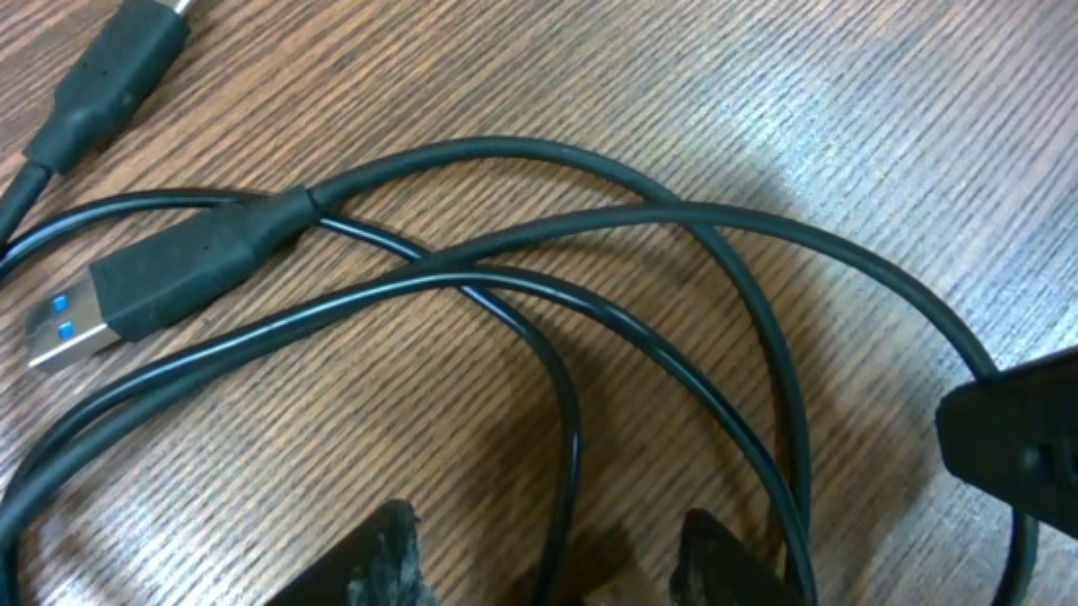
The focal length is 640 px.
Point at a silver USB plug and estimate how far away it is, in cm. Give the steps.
Location: (71, 333)
Endpoints: (29, 341), (99, 307)
Span in the image = √((99 - 29)² + (341 - 307)²) = 78 px
Real span ≈ 1.3 cm
Distance = focal length × real span / span in the image = 640 × 1.3 / 78 = 10.7 cm
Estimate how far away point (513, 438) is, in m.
0.12
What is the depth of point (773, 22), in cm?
14.2
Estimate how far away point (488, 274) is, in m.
0.12
